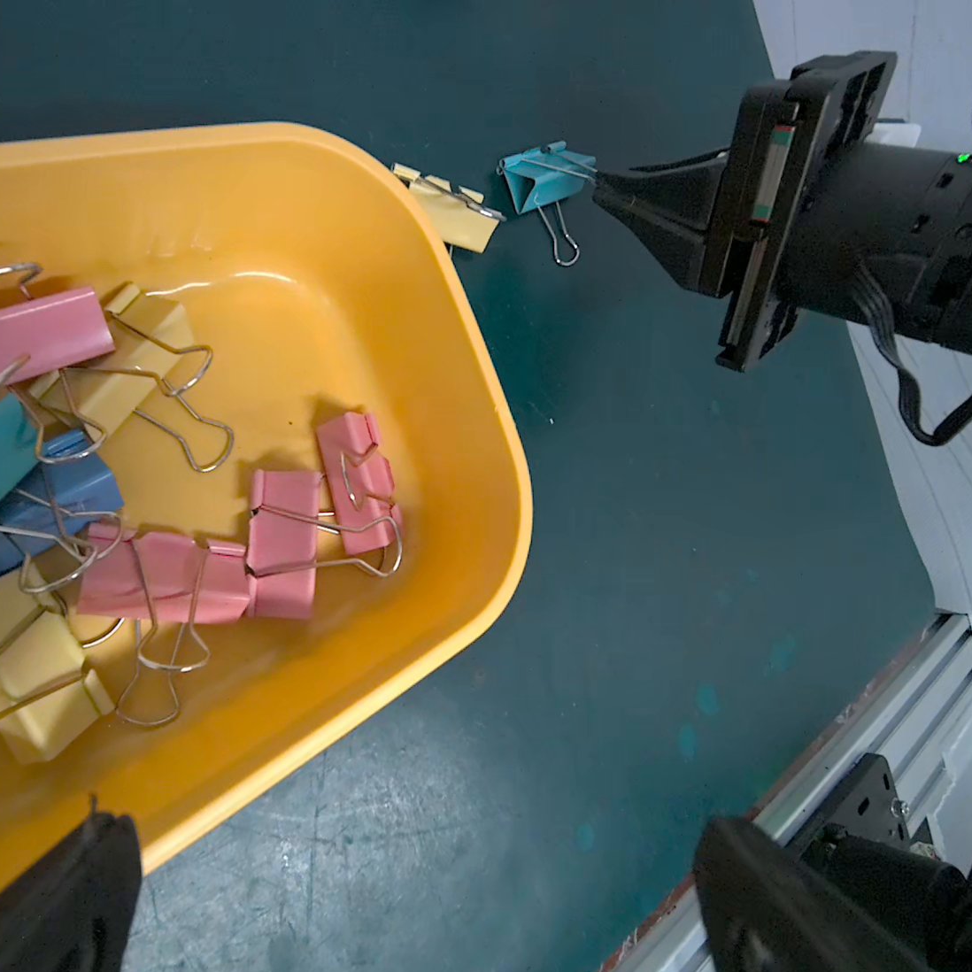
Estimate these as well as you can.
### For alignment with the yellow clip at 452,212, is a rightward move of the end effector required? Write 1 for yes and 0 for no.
1

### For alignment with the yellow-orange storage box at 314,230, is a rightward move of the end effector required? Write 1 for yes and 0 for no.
0

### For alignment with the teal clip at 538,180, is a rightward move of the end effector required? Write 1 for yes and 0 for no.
1

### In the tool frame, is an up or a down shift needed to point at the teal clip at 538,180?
up

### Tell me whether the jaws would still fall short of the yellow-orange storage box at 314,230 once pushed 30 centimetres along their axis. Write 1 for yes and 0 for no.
0

